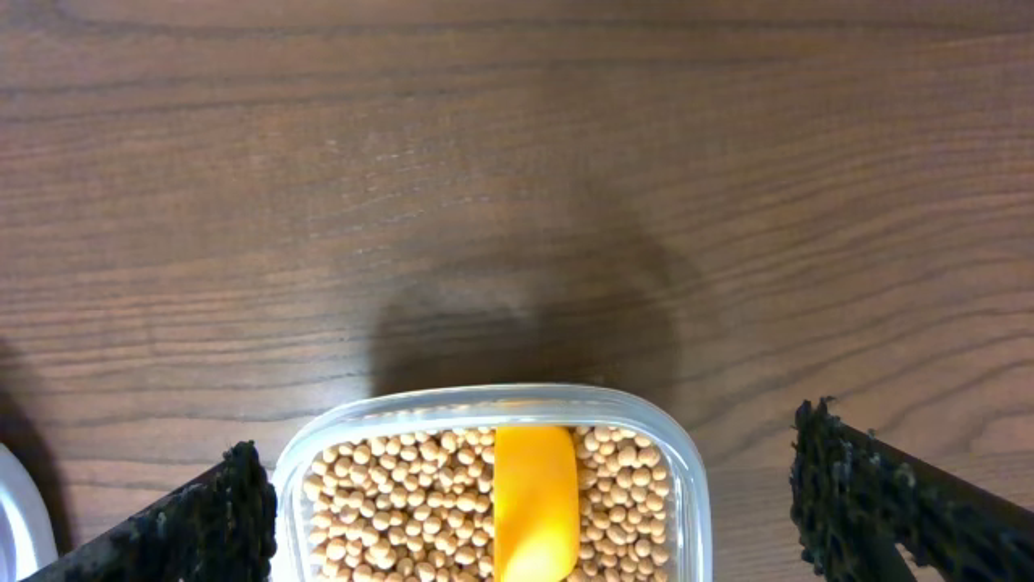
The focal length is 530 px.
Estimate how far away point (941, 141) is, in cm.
23.4
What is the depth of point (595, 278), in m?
0.25
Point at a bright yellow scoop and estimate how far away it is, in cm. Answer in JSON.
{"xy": [537, 469], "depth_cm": 18.8}
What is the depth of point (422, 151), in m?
0.24
